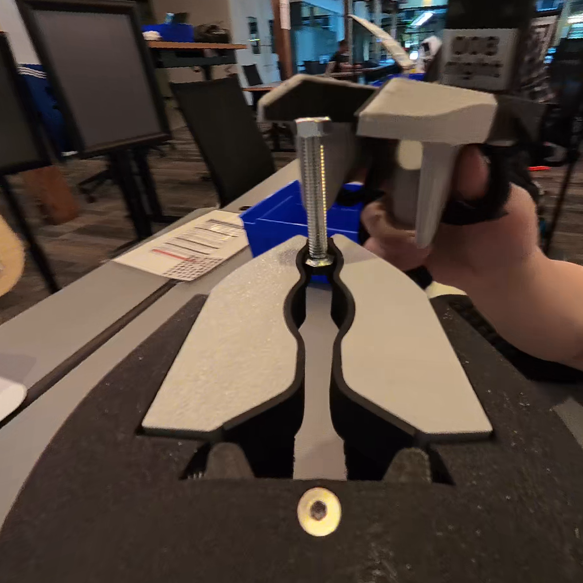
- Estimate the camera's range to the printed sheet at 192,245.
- approx. 0.730 m
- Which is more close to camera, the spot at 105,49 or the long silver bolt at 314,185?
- the long silver bolt at 314,185
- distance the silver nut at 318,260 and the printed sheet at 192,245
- approx. 0.652 m
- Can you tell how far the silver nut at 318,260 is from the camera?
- approx. 0.115 m
